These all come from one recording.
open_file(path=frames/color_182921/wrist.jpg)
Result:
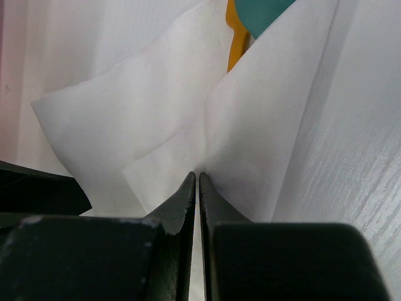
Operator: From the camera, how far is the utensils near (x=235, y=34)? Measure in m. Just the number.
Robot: 0.129
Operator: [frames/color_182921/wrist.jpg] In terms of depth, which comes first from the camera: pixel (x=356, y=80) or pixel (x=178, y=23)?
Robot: pixel (x=356, y=80)
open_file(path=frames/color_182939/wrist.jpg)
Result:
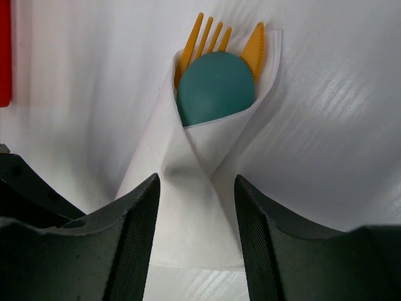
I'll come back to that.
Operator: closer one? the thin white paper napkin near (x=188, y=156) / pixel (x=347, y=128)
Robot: pixel (x=347, y=128)
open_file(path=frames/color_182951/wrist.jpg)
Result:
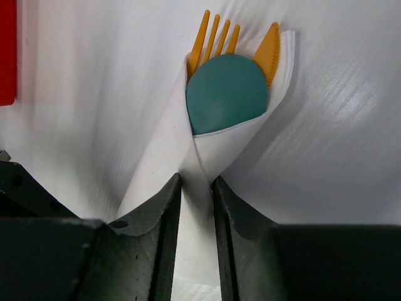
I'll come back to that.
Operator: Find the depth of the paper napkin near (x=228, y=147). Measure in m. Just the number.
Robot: 0.123
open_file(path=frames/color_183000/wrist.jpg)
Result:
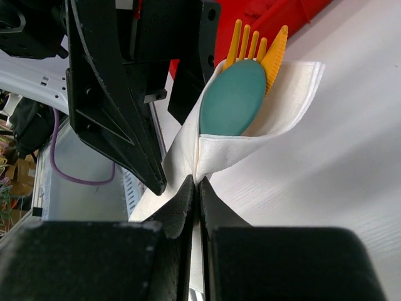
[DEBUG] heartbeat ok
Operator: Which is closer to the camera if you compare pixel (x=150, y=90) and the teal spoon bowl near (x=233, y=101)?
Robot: teal spoon bowl near (x=233, y=101)
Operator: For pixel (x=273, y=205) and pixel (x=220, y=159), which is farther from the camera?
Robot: pixel (x=273, y=205)
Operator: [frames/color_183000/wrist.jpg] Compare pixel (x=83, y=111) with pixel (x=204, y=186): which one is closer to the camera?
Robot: pixel (x=204, y=186)
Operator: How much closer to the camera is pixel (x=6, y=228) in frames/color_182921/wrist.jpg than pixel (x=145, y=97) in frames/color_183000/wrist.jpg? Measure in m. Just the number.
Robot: 0.108
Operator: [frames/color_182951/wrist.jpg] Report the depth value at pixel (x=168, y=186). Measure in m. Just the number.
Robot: 0.122
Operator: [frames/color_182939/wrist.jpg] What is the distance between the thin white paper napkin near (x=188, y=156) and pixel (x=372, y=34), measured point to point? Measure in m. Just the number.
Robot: 0.101
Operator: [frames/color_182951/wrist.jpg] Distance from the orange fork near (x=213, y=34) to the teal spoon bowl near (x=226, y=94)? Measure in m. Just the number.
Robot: 0.035
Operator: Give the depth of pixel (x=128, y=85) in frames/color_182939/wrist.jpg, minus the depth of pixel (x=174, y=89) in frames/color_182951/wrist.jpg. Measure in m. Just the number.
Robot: 0.056
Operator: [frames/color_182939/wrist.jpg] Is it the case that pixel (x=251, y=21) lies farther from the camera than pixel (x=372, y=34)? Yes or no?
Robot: Yes
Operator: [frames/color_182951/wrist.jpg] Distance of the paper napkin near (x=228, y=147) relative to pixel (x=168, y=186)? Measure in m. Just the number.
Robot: 0.036
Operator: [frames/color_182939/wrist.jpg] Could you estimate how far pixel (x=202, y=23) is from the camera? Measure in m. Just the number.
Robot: 0.141
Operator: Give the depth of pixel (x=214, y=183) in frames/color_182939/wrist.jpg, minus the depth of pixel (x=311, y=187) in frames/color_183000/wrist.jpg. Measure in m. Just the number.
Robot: -0.141
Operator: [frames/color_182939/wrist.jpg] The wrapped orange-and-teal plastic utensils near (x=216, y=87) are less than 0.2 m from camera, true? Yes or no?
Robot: Yes
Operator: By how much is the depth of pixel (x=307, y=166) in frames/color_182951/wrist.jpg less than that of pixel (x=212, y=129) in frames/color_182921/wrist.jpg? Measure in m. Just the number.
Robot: 0.023
